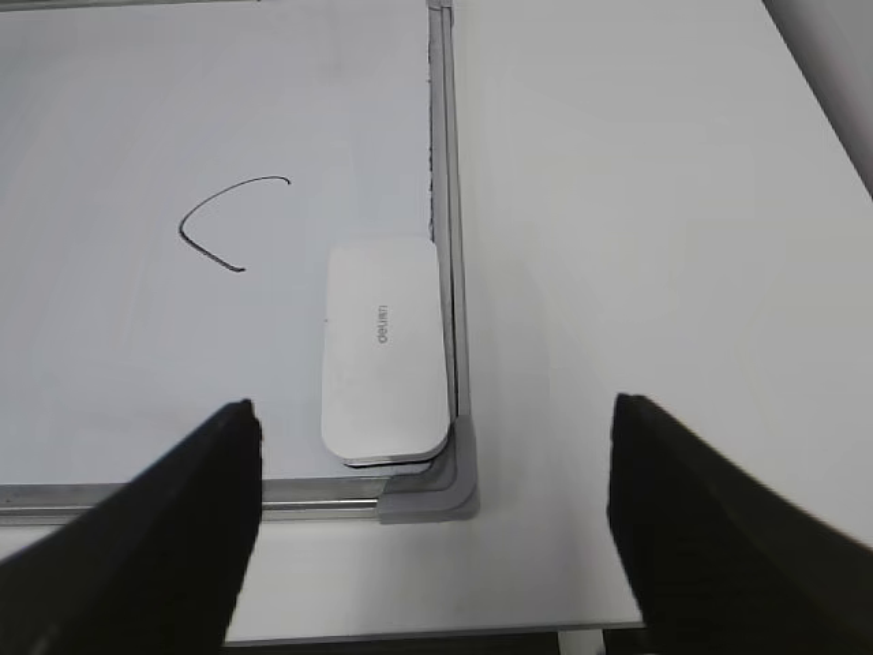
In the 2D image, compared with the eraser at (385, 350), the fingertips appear lower.
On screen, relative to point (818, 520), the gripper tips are higher.
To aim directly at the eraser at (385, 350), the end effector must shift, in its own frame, down.
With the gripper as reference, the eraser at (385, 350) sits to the left.
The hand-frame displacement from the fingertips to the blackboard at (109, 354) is 7 in to the left, 4 in down and 9 in forward.
